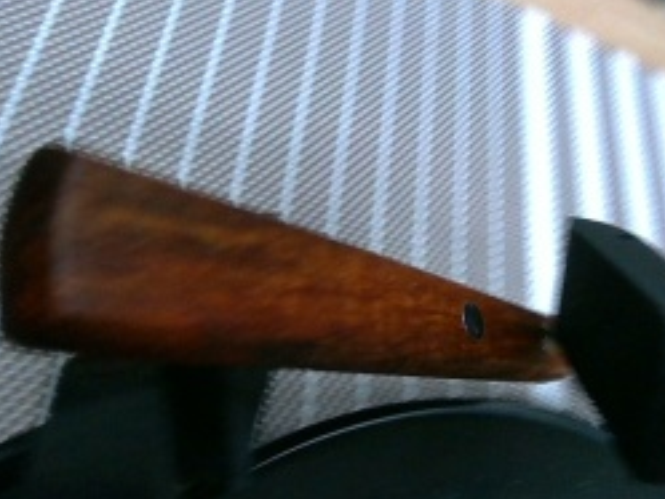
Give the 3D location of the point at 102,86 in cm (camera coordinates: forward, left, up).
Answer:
(14.2, 5.5, 3.9)

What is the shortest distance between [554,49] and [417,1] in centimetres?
5.9

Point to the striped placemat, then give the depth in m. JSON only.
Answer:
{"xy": [337, 97], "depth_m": 0.166}

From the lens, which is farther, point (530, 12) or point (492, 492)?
point (530, 12)

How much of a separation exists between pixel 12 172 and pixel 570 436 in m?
0.129

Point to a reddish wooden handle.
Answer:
(271,286)

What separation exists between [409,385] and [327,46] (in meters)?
0.101

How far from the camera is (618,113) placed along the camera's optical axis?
0.214 m

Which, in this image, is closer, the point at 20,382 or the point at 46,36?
the point at 20,382

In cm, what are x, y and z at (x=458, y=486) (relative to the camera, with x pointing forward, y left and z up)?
(12.5, -2.7, -5.2)

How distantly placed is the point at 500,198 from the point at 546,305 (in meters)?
0.035

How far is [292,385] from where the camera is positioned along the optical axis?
119mm

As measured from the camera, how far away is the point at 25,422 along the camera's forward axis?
11.3 cm

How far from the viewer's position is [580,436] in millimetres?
113

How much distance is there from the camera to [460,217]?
168 mm

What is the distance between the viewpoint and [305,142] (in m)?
0.157

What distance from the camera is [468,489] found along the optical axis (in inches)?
4.96

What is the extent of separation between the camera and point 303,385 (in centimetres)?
12.0

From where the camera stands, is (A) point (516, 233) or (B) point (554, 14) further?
(B) point (554, 14)
